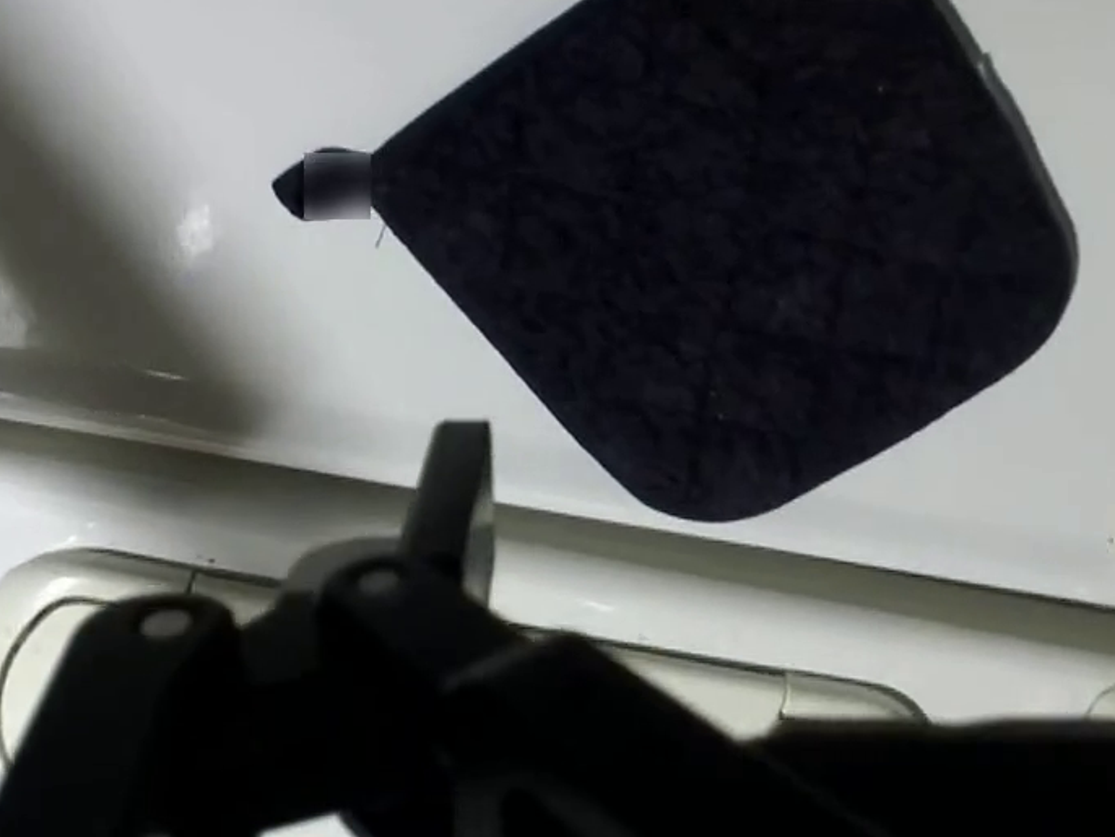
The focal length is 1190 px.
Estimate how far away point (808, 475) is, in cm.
38.3
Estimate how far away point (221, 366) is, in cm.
36.4
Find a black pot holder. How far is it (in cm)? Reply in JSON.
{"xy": [720, 199], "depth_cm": 34.7}
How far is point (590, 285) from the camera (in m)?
0.355
